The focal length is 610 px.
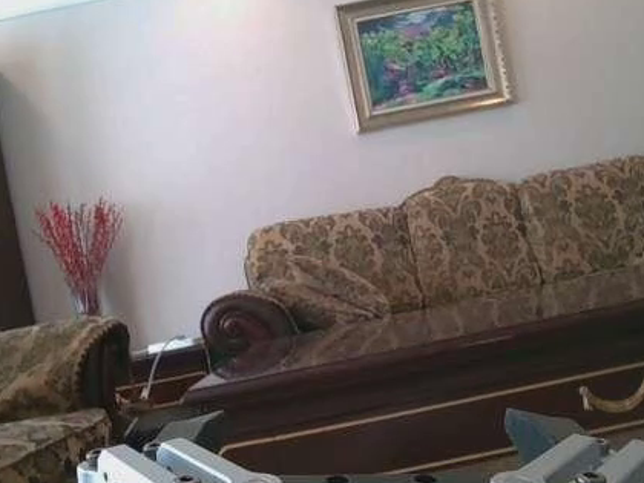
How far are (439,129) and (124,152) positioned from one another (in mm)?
1578

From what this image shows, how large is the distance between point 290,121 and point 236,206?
500mm

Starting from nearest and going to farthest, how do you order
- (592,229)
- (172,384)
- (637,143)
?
(172,384), (592,229), (637,143)

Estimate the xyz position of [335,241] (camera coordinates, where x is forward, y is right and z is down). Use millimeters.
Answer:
(2725, 60, 4)

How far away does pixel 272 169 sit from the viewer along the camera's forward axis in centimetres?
305.8

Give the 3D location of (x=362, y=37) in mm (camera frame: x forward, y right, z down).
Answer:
(3093, 206, -1016)

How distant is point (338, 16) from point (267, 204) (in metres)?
1.01

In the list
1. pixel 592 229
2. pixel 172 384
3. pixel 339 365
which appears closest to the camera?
pixel 339 365

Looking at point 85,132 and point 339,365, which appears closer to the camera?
point 339,365

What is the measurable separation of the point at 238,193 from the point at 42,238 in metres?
1.01

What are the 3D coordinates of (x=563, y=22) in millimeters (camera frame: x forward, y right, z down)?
(3085, 1220, -1103)

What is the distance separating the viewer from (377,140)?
3.06 meters

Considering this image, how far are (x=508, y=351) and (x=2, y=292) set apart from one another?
256.3cm

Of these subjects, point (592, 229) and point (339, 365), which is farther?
point (592, 229)

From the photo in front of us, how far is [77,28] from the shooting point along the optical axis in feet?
10.29

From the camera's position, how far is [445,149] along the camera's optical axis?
3.05 meters

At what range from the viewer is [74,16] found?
3.14 meters

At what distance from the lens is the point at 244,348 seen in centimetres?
208.7

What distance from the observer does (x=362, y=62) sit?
10.123 ft

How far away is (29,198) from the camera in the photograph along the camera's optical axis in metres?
3.07

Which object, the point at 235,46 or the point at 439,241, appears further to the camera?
the point at 235,46

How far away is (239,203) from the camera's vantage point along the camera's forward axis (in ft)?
10.00

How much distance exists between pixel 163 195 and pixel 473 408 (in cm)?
241.2
